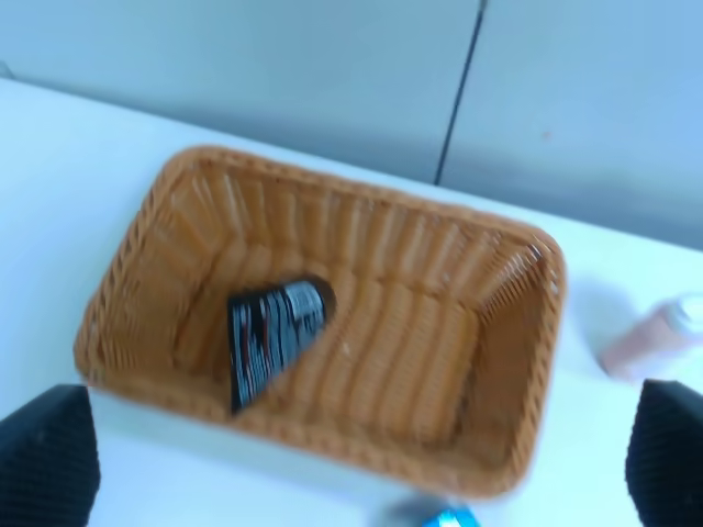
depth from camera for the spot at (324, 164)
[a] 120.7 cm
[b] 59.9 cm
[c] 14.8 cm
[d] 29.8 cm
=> [b]
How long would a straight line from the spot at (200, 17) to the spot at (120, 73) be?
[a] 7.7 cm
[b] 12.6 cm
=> [b]
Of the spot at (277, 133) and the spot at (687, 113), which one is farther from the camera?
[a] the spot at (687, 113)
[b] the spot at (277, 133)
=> [b]
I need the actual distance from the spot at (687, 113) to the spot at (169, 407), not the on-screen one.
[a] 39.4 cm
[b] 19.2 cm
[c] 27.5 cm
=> [a]
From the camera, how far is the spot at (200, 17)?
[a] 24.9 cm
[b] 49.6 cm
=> [b]
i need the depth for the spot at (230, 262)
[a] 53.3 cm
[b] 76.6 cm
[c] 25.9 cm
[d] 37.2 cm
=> [a]
